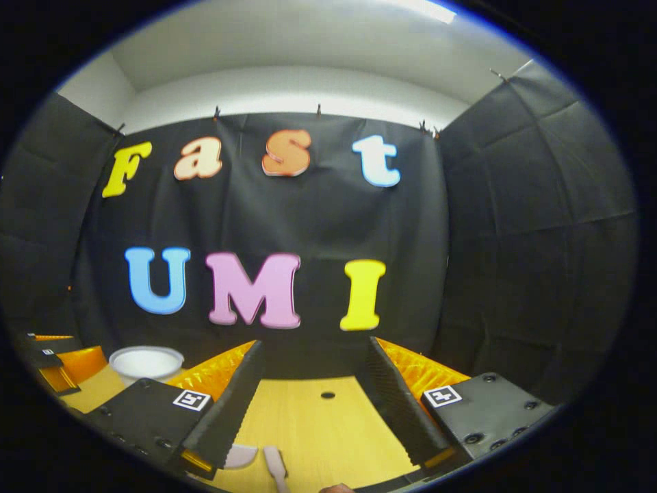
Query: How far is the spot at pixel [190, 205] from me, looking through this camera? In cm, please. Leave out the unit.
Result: 62.6
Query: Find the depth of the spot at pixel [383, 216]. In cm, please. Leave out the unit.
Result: 77.1
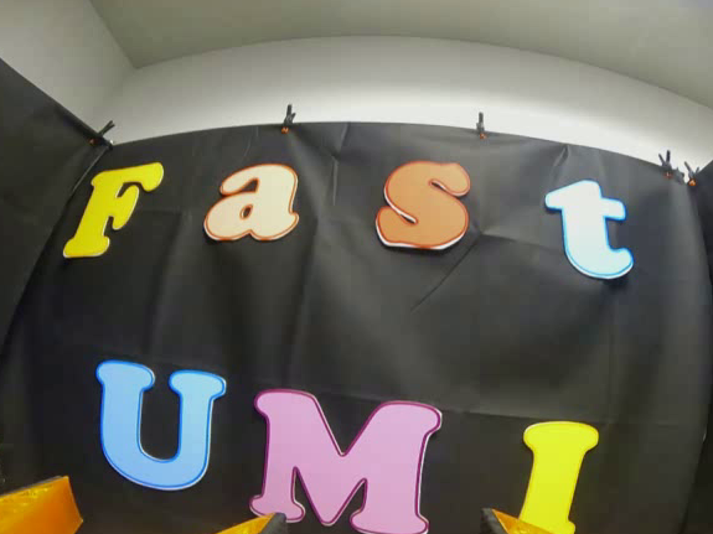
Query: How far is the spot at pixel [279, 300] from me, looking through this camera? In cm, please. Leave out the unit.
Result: 96.0
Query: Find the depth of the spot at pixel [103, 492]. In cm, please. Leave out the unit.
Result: 75.9
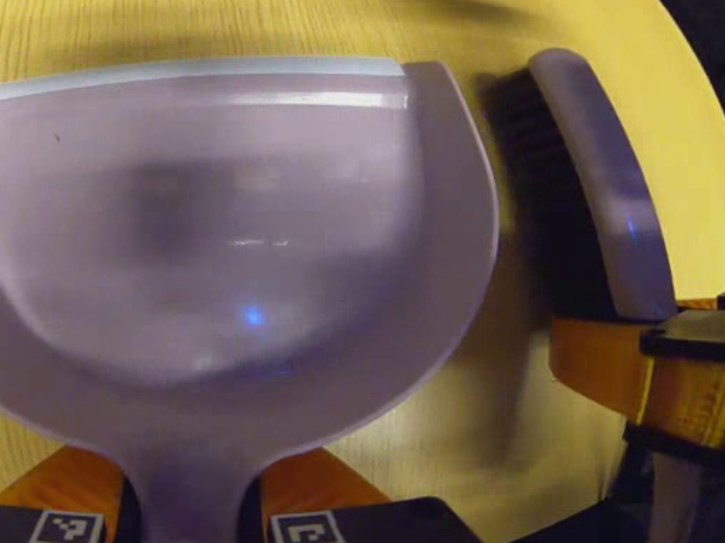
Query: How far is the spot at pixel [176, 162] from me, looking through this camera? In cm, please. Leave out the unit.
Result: 11.8
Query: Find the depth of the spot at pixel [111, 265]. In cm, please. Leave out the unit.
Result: 11.6
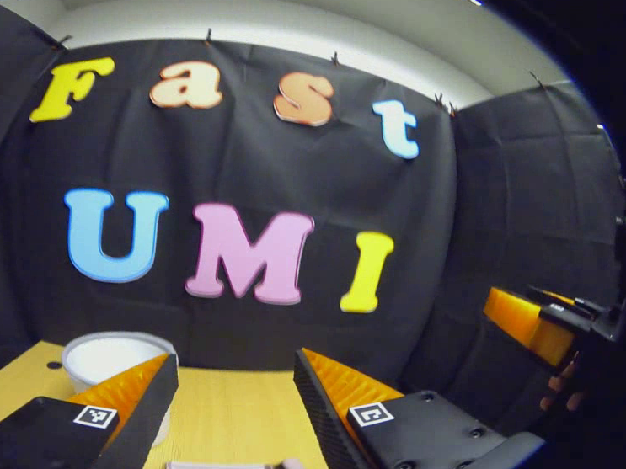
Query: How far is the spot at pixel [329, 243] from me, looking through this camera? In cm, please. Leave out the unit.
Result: 58.1
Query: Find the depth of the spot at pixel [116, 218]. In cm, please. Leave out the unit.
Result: 41.4
